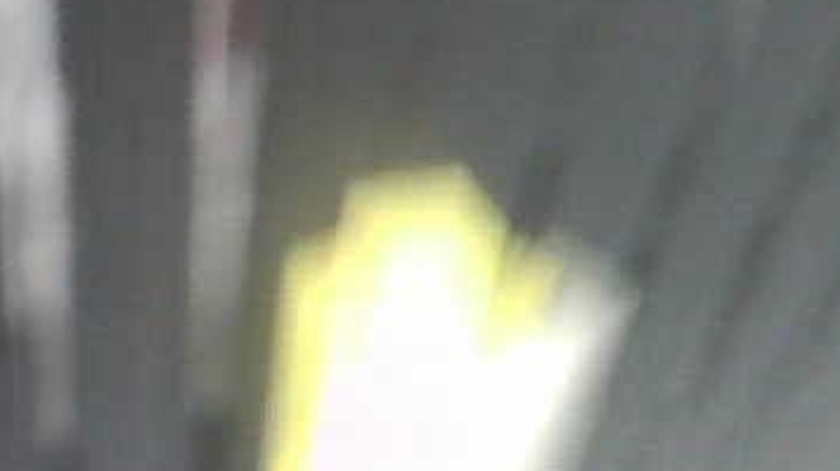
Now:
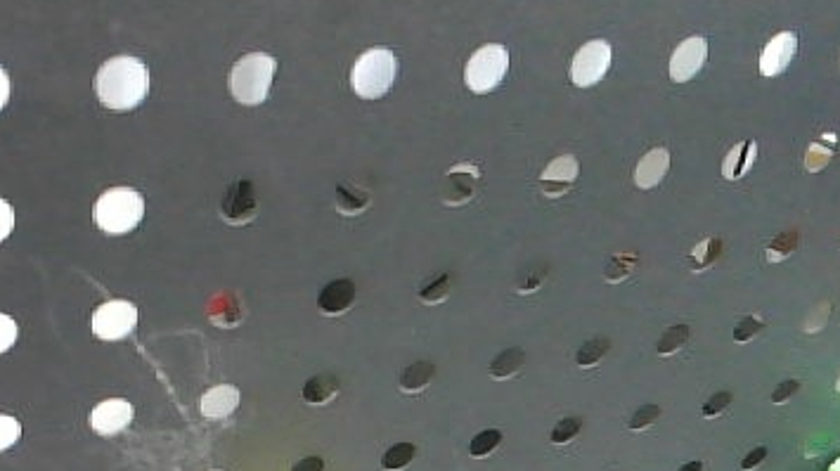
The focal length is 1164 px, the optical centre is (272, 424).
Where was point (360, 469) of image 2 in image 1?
[488, 43]
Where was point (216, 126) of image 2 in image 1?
out of view
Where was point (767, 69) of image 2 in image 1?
out of view
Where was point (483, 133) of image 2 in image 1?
out of view
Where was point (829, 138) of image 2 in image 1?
out of view
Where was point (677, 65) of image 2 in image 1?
out of view
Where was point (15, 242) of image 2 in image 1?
out of view
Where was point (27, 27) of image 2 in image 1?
out of view
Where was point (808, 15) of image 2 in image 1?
out of view
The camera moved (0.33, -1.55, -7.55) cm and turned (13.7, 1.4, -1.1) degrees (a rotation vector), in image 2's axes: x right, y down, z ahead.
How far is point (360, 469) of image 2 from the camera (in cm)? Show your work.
Same point in image 1: (488, 43)
Lens distortion: small
Corrected for the turn = (488, 43) rotated by (-13.7, -1.4, 1.1) degrees = (454, 339)
Disparity in y = 339 - 469 = -130 px
Pixels from centre = 339 - 424 = -85 px
Depth = (focal length × move down - pixels from centre × move ahead) / disparity = (1164 × (-1.55) - (-85) × (-7.55)) / (-130) = (-1804.2 - 641.75) / (-130) = -2445.95 / (-130) = 18.8 cm
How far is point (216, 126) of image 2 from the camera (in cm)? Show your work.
Same point in image 1: out of view, so can't triangulate
Depth by eye ≈ 14.6 cm
